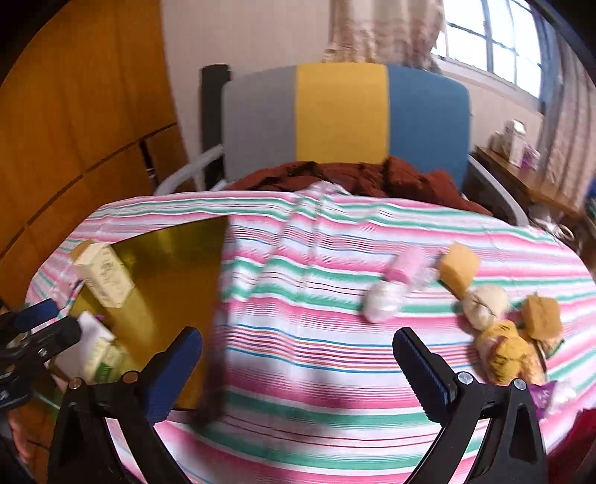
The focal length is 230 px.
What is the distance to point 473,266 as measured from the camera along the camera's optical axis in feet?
0.824

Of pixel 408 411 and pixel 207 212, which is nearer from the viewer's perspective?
pixel 408 411

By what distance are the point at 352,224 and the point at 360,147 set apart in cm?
60.2

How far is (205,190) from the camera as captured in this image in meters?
1.227

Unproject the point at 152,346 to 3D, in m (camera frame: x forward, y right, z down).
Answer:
(0.234, -0.181, 0.107)

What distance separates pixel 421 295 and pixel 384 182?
19.81 inches

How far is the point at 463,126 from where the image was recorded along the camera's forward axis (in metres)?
0.632

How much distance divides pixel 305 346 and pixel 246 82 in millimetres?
1086

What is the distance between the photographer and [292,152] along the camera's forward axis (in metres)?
0.896

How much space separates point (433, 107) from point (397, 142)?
23.4 centimetres

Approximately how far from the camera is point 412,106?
66.2 centimetres

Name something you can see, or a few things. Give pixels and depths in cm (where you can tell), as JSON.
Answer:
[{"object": "striped cloth", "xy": [306, 335], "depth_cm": 23.7}, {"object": "tan block", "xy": [458, 266], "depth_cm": 25.4}, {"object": "small green-labelled box", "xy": [104, 359]}, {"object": "pink roll", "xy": [406, 266], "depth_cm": 26.4}]

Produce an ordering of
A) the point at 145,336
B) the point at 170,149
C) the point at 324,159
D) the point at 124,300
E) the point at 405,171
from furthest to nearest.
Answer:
the point at 170,149, the point at 324,159, the point at 405,171, the point at 124,300, the point at 145,336

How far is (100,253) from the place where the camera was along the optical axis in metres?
0.245

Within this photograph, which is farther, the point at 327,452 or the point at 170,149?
the point at 170,149

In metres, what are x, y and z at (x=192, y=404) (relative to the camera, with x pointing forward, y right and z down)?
(0.183, -0.107, 0.146)

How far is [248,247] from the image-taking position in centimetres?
35.5

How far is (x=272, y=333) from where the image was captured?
232 millimetres
